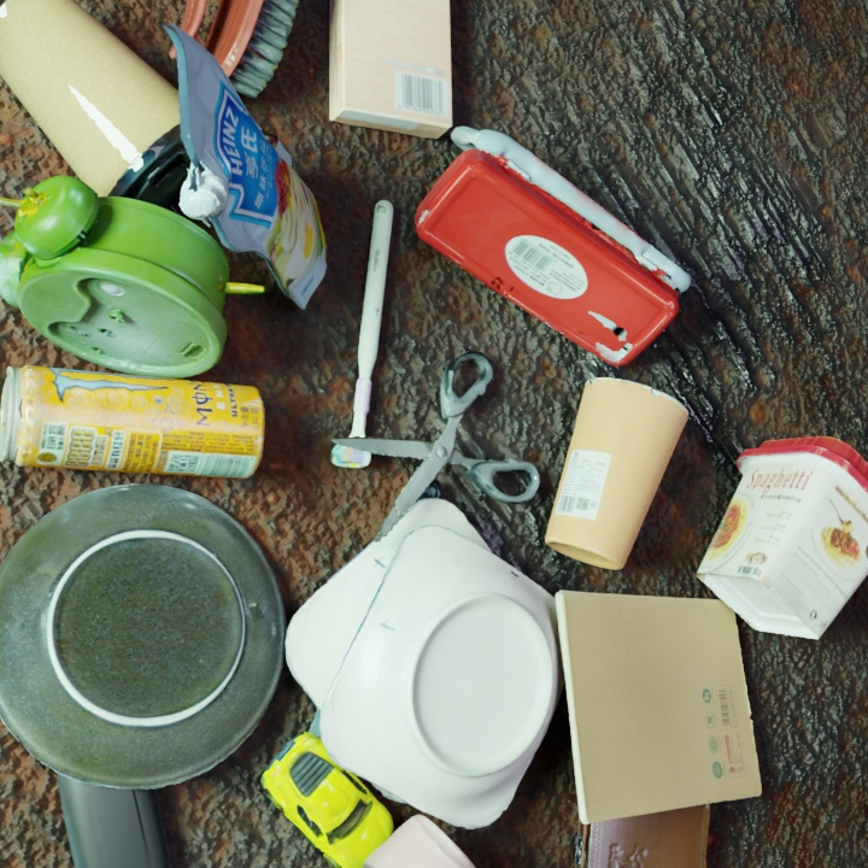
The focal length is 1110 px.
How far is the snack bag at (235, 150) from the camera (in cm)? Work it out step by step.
Edge pixels: (168, 24), (303, 308)
Physical size across the line of sight ≈ 18.2 cm
Size in pixels = √((303 − 168)² + (308 − 24)²) = 314 px
Depth = focal length × physical size ÷ size in pixels = 1110 × 18.2 ÷ 314 = 64.3 cm
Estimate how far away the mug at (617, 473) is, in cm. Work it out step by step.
Edge pixels: (646, 385), (576, 560)
Physical size across the line of sight ≈ 13.5 cm
Size in pixels = √((646 − 576)² + (560 − 385)²) = 188 px
Depth = focal length × physical size ÷ size in pixels = 1110 × 13.5 ÷ 188 = 79.7 cm
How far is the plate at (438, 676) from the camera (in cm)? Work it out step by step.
Edge pixels: (511, 565), (392, 799)
Physical size across the line of sight ≈ 16.4 cm
Size in pixels = √((511 − 392)² + (799 − 565)²) = 263 px
Depth = focal length × physical size ÷ size in pixels = 1110 × 16.4 ÷ 263 = 69.2 cm
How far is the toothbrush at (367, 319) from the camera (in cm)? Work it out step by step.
Edge pixels: (392, 206), (347, 469)
Physical size across the line of sight ≈ 18.1 cm
Size in pixels = √((392 − 347)² + (469 − 206)²) = 267 px
Depth = focal length × physical size ÷ size in pixels = 1110 × 18.1 ÷ 267 = 75.2 cm
